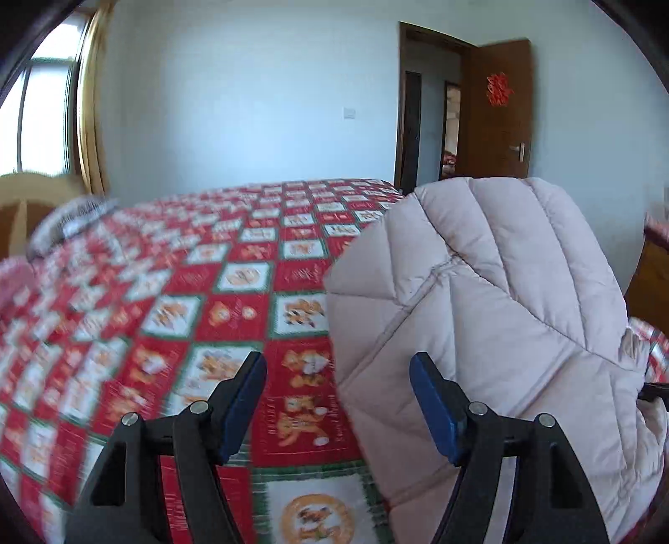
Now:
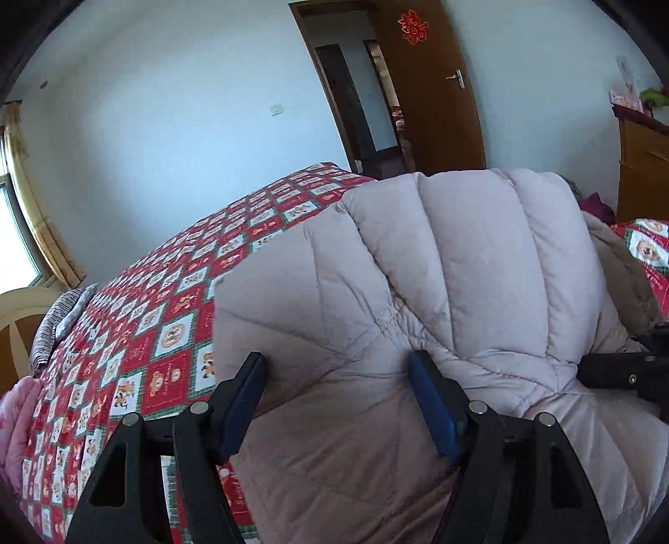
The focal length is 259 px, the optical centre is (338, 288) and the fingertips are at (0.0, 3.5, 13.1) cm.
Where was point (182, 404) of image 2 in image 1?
[259, 342]
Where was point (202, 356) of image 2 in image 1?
[283, 304]
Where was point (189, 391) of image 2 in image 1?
[268, 331]
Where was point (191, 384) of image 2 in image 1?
[271, 326]
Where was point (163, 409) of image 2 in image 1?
[228, 342]
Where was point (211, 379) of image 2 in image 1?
[298, 327]
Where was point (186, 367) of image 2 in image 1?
[263, 309]
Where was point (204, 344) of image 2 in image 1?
[286, 295]
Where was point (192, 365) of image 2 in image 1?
[271, 310]
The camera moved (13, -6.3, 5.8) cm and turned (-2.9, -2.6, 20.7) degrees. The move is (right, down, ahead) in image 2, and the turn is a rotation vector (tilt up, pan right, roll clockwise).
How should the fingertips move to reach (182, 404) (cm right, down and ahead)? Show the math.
Match in image 1: (259, 342)
Lens distortion: too large to triangulate
Depth: about 24.2 cm
Right of the camera: about -18.5 cm
Down from the camera: about 13.7 cm
From the fingertips = (right, down, depth) - fingertips = (-18.5, 13.7, 24.2) - (0.0, 3.5, 13.1) = (-18.5, 10.2, 11.1) cm
Is that point where the fingertips would close? no
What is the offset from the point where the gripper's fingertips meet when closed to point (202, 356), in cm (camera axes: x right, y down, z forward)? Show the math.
Match in image 1: (283, 304)
Lens distortion: too large to triangulate
Depth: about 29.9 cm
Right of the camera: about -18.0 cm
Down from the camera: about 8.9 cm
From the fingertips = (right, down, depth) - fingertips = (-18.0, 8.9, 29.9) - (0.0, 3.5, 13.1) = (-18.0, 5.4, 16.8) cm
Is that point where the fingertips would close? no
